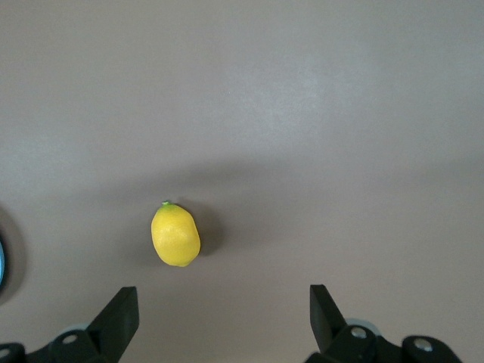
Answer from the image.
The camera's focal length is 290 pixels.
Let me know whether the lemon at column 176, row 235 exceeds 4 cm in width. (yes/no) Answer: Yes.
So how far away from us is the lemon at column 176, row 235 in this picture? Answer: It's roughly 38.3 cm from the lens.
